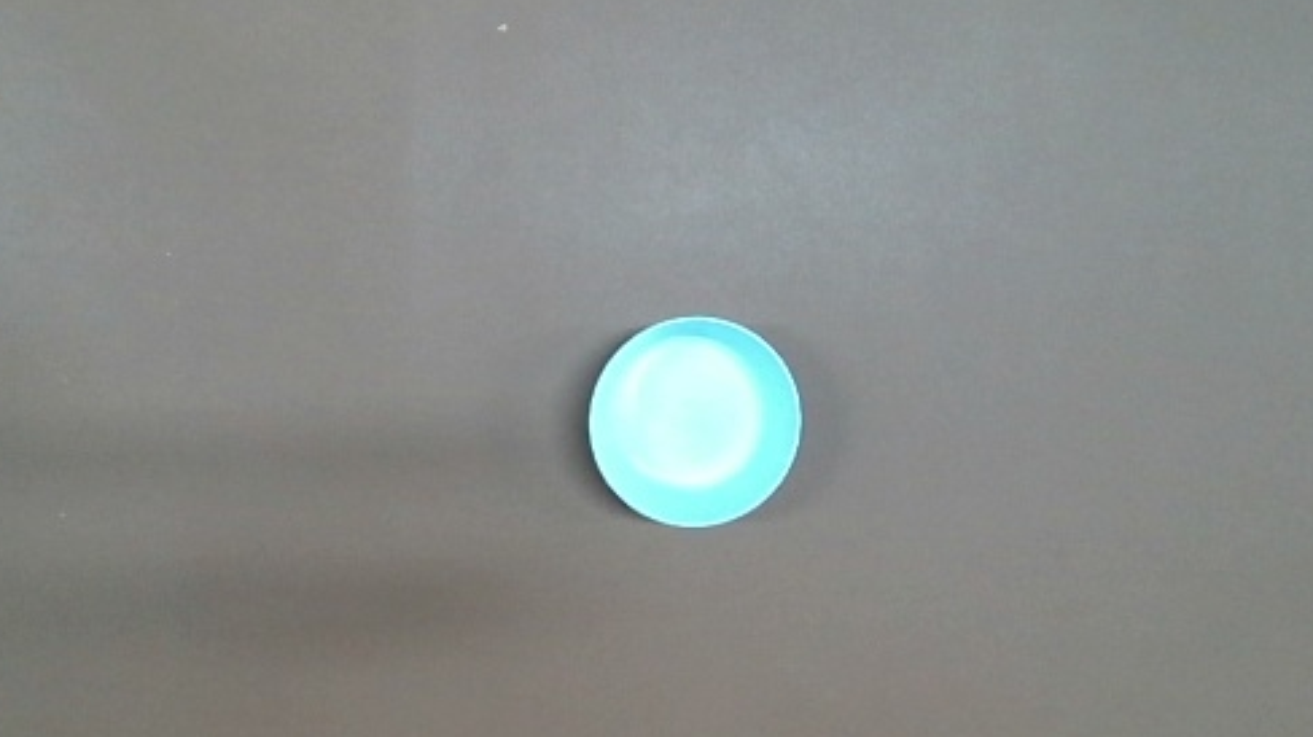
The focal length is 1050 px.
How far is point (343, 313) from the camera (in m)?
0.62
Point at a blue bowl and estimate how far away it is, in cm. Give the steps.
Pixel: (692, 420)
Endpoints: (587, 423), (803, 423)
Size in the image = 803 − 587 = 216 px
Physical size ≈ 12.1 cm
Depth = focal length × physical size / size in the image = 1050 × 12.1 / 216 = 58.8 cm
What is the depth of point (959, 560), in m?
0.64
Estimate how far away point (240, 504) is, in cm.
63.7
